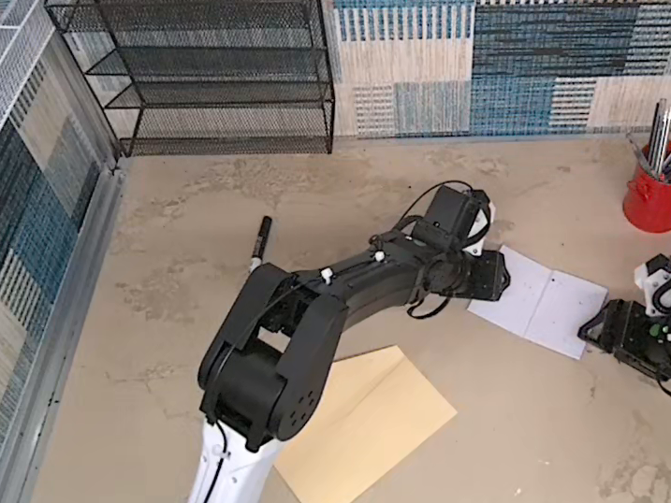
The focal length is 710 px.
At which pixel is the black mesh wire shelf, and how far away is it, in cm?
(182, 41), 110.9 cm
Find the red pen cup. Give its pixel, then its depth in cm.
(653, 202), 106.6 cm
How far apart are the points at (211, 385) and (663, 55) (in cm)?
88.6
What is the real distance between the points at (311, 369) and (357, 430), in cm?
36.6
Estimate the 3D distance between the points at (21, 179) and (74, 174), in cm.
15.8
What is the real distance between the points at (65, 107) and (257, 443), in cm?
78.6
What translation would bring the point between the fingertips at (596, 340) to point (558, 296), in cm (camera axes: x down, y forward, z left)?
-5.0, 7.3, 3.8
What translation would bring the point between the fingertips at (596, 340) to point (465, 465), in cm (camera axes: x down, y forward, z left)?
13.9, -8.0, 18.2
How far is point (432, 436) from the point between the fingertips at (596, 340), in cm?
25.4
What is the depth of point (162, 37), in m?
1.100
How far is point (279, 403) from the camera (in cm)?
57.8
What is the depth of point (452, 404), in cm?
91.9
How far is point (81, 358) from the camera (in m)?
0.976
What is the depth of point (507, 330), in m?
0.995
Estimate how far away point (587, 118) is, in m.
1.253
